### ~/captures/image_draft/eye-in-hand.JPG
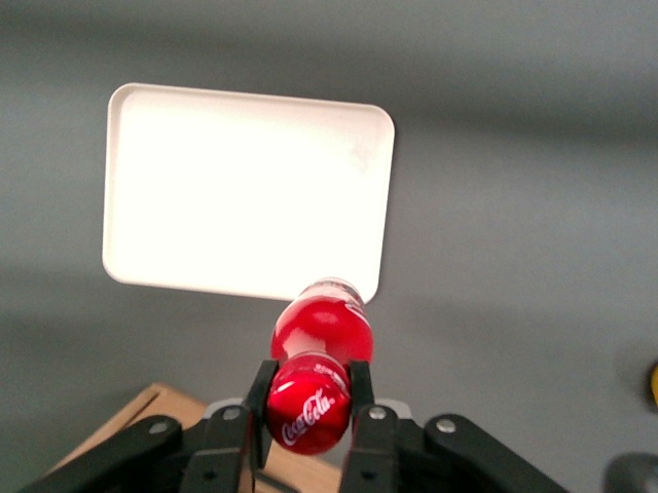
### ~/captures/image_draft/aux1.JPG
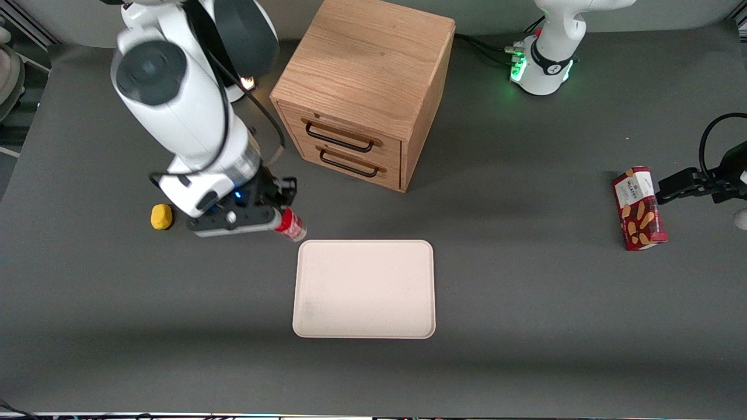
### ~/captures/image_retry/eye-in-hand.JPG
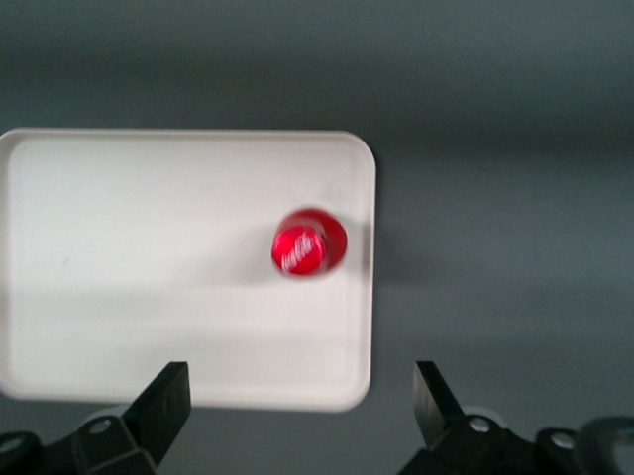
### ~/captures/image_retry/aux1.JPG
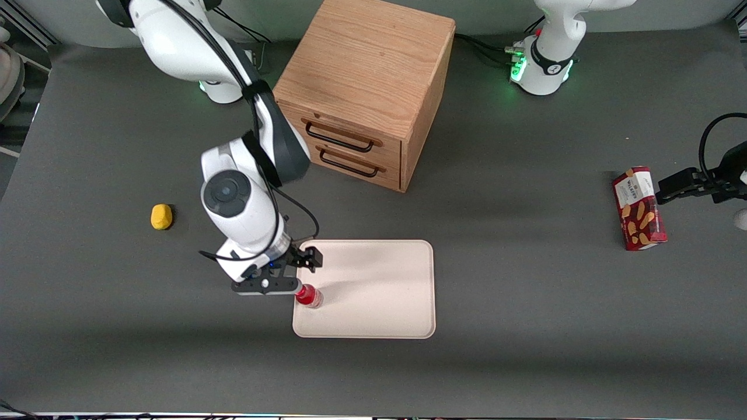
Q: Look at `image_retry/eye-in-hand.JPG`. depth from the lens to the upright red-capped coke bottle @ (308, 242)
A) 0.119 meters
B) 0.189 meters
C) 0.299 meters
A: B
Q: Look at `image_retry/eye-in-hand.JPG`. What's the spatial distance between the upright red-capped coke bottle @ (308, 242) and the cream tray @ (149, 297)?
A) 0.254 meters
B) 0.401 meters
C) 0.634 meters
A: A
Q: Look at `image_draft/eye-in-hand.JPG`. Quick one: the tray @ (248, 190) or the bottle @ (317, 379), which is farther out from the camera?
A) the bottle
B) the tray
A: B
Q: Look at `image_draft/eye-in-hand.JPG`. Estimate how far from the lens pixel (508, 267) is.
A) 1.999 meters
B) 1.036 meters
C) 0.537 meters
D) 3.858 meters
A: C
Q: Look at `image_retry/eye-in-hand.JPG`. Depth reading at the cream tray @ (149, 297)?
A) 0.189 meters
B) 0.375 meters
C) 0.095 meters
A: B
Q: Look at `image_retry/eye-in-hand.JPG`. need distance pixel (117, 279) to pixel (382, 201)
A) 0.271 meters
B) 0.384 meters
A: A
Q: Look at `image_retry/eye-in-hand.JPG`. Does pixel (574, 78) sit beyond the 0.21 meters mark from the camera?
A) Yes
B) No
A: A
